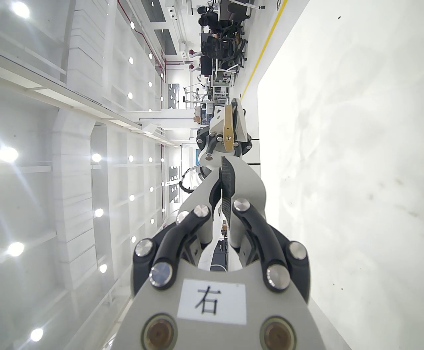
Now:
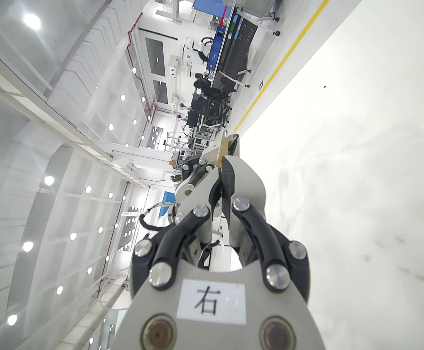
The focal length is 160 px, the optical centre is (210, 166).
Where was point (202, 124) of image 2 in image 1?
[218, 69]
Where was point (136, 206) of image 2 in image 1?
[175, 165]
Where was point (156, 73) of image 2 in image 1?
[155, 20]
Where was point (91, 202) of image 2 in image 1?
[137, 168]
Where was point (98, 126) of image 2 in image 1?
[119, 97]
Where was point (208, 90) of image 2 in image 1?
[217, 25]
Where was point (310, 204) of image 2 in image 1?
[325, 144]
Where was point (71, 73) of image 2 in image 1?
[76, 49]
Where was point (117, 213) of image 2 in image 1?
[160, 173]
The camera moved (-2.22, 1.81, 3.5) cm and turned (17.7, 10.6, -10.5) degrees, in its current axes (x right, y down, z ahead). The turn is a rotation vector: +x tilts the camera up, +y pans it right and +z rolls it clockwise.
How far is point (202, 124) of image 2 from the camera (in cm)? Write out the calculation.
In image 1: (218, 69)
Lens distortion: small
Without the rotation = (218, 69) rotated by (-17.7, -10.6, 10.5) degrees = (200, 127)
Parallax in y = 127 − 124 = 3 px, too small to triangulate
Depth by eye ≈ 409.4 cm
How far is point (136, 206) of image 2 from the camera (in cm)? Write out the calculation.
In image 1: (175, 165)
Lens distortion: small
Without the rotation = (175, 165) rotated by (-17.7, -10.6, 10.5) degrees = (136, 207)
Parallax in y = 207 − 206 = 1 px, too small to triangulate
Depth by eye ≈ 577.0 cm
